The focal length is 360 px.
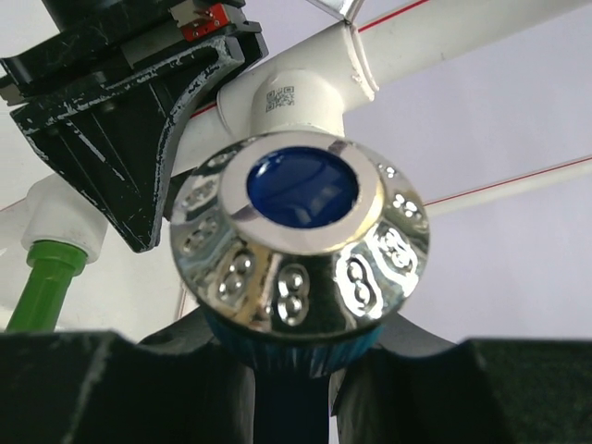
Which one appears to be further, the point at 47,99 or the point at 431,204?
the point at 431,204

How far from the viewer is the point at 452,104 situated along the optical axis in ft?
2.20

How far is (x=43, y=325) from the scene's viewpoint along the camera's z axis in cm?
18.3

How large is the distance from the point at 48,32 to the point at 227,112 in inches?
22.68

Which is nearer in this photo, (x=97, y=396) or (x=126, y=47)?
(x=97, y=396)

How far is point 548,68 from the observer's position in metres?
0.62

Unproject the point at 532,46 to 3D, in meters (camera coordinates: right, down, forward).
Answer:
(0.408, -0.313, 0.620)

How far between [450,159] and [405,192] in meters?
0.67

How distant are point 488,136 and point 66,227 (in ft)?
2.25

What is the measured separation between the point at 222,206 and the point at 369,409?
0.04 metres

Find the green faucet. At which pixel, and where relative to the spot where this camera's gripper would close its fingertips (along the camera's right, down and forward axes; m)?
[42,282], offset (-0.134, 0.012, 0.040)

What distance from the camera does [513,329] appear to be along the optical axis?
2.235 feet

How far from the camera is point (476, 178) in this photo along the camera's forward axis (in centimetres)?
67.3

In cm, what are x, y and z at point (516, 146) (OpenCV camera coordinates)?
(39.5, -14.5, 64.5)

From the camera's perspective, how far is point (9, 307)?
0.41 metres

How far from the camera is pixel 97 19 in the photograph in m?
0.13

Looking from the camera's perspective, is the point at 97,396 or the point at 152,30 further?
the point at 152,30

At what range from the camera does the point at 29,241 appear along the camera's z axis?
19.7 centimetres
